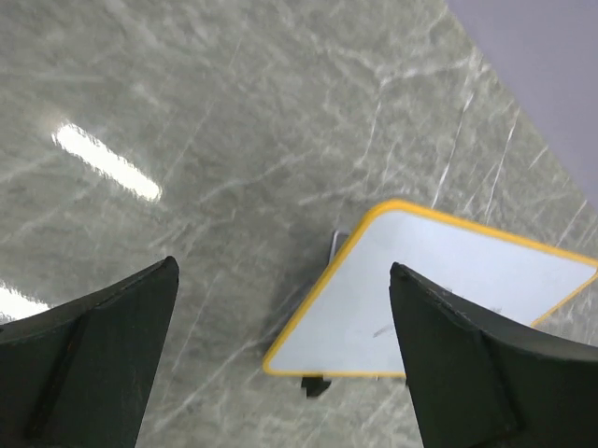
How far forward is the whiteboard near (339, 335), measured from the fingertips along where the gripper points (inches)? 2.0 inches in the pointing direction.
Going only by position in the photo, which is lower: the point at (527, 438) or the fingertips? The point at (527, 438) is lower in the photo.
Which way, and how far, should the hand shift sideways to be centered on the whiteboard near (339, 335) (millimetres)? My estimate is 43 millimetres right.
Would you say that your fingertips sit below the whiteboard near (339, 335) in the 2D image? No.
